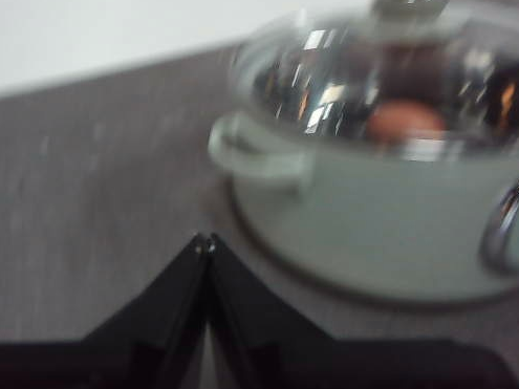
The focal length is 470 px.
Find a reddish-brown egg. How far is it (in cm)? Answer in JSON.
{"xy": [405, 121], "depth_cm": 38.5}
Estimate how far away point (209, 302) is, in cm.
11.3
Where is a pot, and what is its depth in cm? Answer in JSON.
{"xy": [387, 206], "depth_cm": 25.7}
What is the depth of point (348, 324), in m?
0.316
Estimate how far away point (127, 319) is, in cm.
8.6
